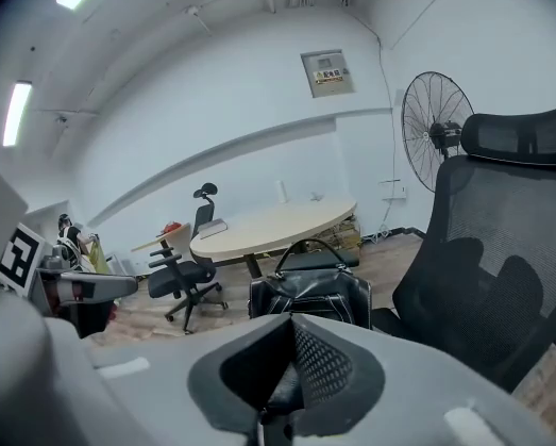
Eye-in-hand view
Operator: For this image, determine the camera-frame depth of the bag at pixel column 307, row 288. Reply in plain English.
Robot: From the viewpoint of this photo, the bag at pixel column 307, row 288 is 27 centimeters away.
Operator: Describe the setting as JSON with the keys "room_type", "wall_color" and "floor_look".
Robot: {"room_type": "office or workspace", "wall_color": "white", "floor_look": "wood-look"}
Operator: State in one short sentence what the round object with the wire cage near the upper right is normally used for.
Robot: It is a fan, used to move air and cool a room.
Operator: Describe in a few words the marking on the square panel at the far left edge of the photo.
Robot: Black-and-white blocky marker pattern
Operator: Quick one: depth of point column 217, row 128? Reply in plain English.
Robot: The range from the camera to point column 217, row 128 is 153 centimeters.
